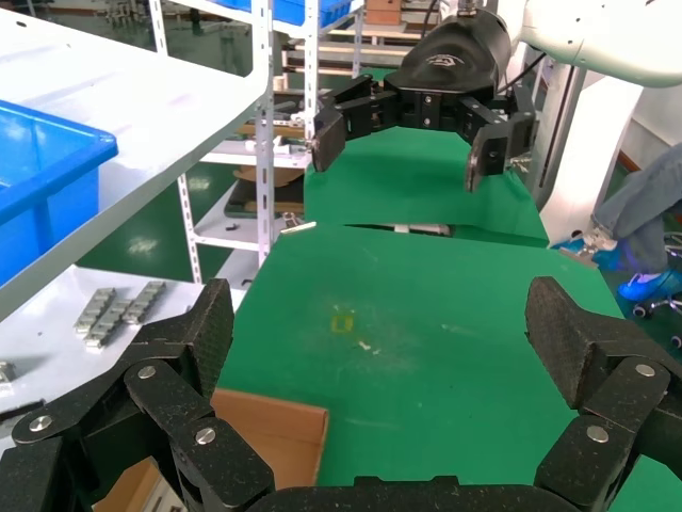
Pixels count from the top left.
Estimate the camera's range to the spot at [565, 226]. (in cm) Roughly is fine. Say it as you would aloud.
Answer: One hundred ninety-five centimetres
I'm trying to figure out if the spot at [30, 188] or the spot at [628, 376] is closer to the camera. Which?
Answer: The spot at [628, 376]
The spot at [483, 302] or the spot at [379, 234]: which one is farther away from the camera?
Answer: The spot at [379, 234]
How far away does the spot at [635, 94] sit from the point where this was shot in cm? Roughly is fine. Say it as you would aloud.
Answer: One hundred sixty-two centimetres
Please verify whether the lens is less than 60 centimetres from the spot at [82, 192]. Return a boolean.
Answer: True
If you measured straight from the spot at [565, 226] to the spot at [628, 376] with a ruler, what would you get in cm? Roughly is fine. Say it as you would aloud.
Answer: Two hundred six centimetres
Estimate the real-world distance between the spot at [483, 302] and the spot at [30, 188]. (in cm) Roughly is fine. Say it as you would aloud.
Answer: Sixty-four centimetres
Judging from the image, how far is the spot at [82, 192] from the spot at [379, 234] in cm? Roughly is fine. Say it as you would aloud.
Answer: Sixty-three centimetres
